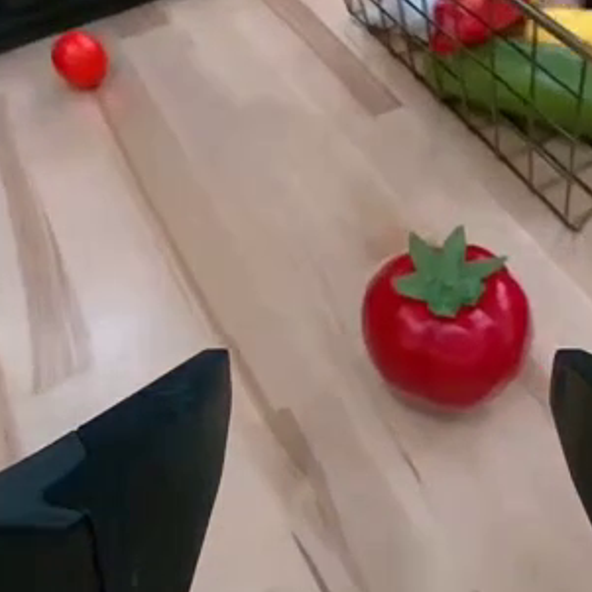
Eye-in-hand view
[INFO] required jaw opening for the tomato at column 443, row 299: 0.065 m
